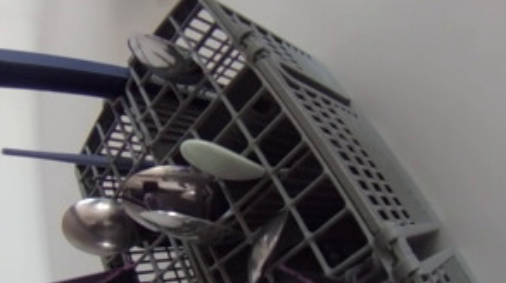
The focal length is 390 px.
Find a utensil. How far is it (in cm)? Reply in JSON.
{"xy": [101, 230], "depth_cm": 17.9}
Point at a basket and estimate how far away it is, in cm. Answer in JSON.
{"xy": [265, 106], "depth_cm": 15.3}
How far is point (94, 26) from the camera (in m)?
0.52
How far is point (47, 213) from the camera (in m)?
0.59
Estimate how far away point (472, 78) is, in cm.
18.6
